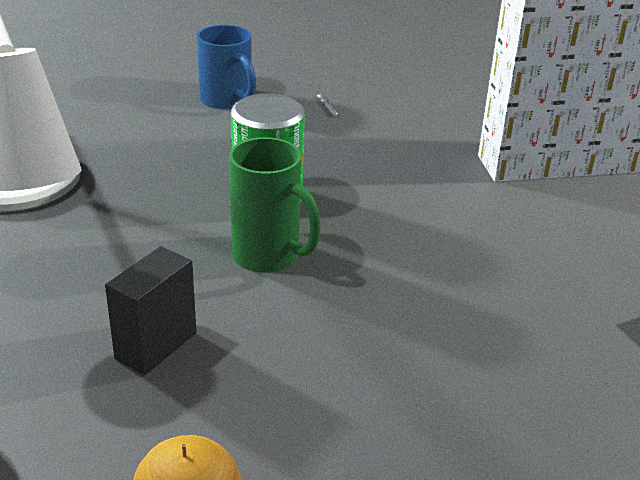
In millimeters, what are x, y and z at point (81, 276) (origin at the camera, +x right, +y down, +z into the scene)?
(-225, 34, 861)

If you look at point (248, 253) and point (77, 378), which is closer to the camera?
point (77, 378)

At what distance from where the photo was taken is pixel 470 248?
920 mm

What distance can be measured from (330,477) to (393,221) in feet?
1.144

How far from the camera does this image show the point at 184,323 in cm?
77.7

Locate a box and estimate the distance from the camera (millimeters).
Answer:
(151, 309), 728 millimeters

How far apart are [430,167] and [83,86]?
1.549 feet

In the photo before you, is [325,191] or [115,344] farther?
[325,191]

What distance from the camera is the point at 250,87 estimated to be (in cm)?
110.5

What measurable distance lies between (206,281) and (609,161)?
1.603ft

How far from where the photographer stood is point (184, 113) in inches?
44.75

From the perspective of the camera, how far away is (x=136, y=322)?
28.47 inches

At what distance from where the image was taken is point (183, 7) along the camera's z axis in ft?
4.679

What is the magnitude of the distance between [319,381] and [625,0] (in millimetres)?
504

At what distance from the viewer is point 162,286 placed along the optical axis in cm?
73.0

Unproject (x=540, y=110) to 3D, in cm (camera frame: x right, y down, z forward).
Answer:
(23.8, -14.0, 98.2)

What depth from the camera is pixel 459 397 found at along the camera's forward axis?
0.747m
